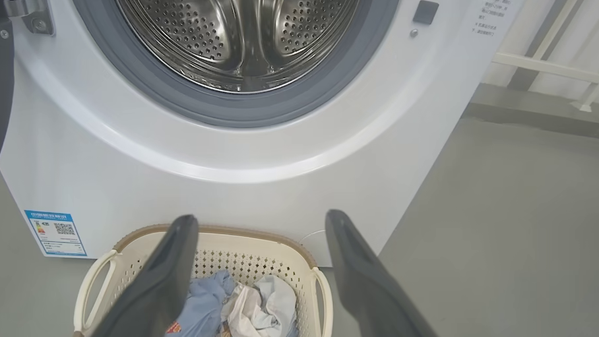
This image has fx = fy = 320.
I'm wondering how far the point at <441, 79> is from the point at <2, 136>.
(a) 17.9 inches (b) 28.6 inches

a

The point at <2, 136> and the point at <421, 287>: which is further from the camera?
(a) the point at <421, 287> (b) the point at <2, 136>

a

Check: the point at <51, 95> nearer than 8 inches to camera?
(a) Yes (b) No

b

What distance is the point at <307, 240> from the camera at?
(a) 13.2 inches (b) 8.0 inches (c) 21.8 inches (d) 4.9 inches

c

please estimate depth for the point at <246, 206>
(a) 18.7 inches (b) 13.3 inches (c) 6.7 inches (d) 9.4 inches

a

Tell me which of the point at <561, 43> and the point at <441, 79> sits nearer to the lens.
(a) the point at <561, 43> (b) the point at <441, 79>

b

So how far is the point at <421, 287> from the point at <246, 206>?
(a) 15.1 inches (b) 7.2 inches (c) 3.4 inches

a

